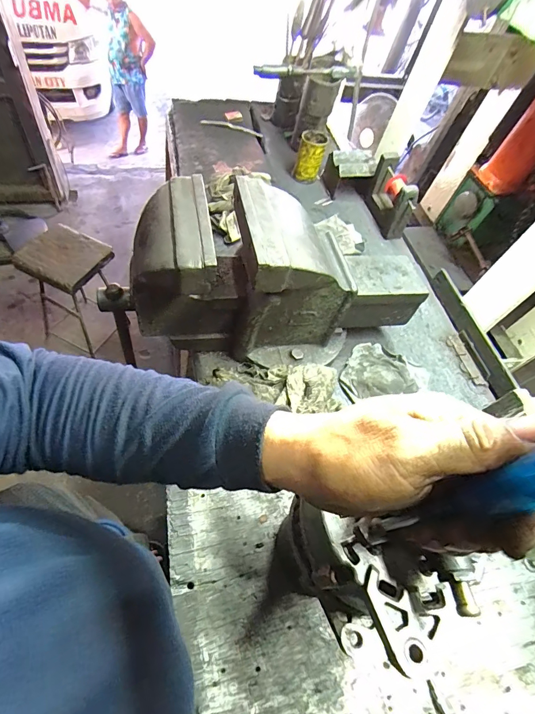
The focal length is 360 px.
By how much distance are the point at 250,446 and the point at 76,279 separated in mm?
1138

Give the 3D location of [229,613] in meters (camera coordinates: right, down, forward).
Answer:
(-0.050, 0.322, 0.451)

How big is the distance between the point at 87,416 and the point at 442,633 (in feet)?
1.72

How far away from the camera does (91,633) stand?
0.747 feet

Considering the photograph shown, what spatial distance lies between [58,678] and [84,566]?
7.4 cm

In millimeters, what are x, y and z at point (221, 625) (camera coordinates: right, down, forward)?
(-59, 331, 442)

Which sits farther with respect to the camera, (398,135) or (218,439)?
(398,135)

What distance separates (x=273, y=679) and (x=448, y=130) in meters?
2.69

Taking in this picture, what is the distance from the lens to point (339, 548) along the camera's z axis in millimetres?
278

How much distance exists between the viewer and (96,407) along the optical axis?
0.843 ft

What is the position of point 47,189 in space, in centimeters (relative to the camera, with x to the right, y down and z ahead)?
(-123.6, -94.3, 188.8)

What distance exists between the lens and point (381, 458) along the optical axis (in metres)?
0.17

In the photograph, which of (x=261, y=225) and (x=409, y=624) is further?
(x=261, y=225)

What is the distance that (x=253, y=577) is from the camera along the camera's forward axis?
1.571 ft

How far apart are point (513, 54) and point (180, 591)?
5.184 ft

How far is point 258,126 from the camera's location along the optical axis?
4.186 feet

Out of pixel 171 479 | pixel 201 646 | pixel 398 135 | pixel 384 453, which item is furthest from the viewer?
pixel 398 135

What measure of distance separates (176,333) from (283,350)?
0.656 ft

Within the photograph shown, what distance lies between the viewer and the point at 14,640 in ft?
0.58

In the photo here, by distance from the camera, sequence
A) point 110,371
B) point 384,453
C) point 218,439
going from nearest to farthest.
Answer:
1. point 384,453
2. point 218,439
3. point 110,371

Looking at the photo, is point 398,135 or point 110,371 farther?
point 398,135

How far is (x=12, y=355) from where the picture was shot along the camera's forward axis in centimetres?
26.4

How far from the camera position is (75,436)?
0.26m
